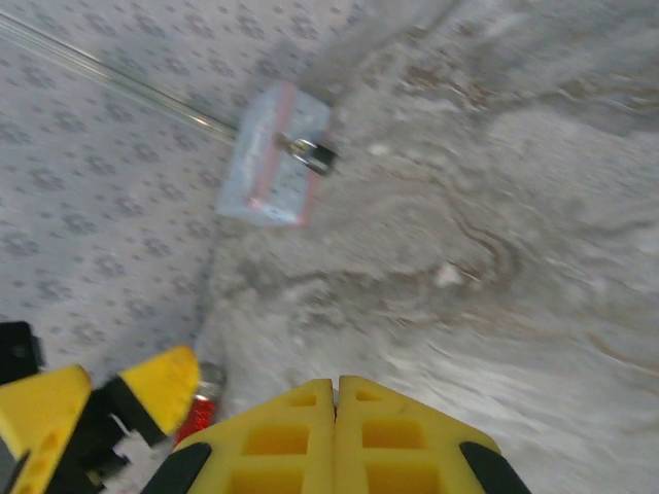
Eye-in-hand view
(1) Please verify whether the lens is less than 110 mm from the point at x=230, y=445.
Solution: Yes.
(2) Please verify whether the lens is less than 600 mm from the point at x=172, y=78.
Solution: No.
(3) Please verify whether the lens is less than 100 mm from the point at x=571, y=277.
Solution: No.
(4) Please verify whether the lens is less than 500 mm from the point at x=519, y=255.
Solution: Yes.
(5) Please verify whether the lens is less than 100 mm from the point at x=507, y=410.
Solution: No.
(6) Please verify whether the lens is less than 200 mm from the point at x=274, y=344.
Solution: No.
